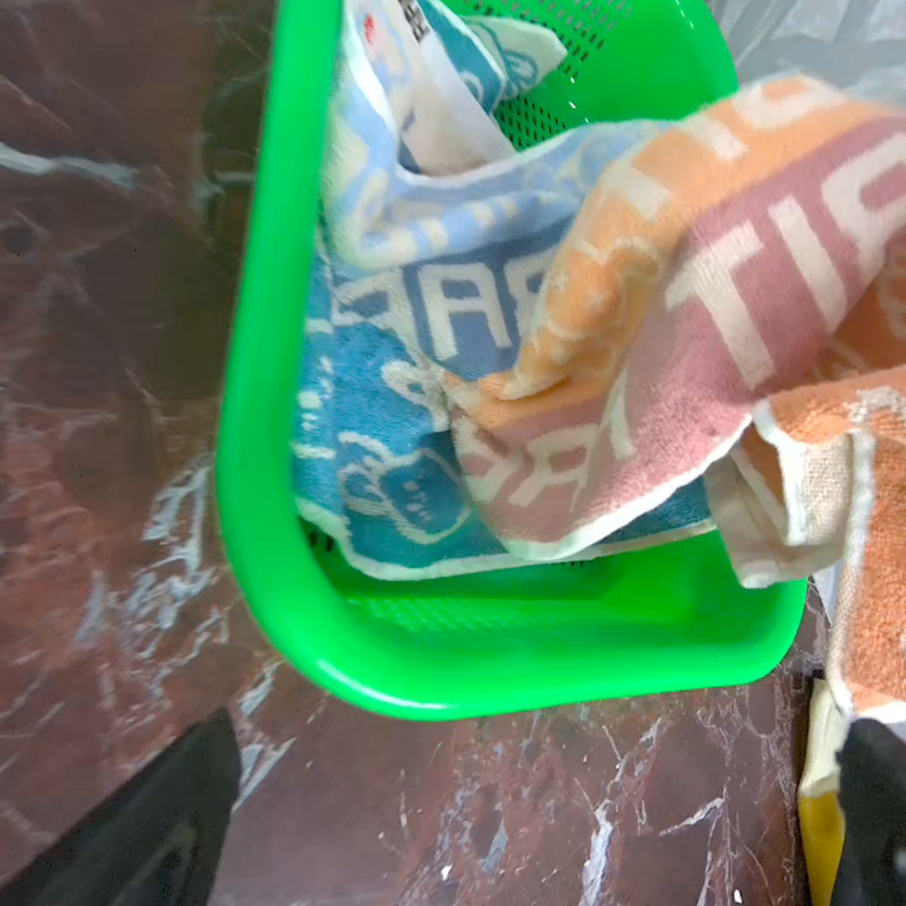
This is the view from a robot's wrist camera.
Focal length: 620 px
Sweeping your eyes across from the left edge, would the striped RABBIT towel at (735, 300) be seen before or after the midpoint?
After.

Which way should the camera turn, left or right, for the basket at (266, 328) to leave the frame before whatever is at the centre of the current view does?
Right.

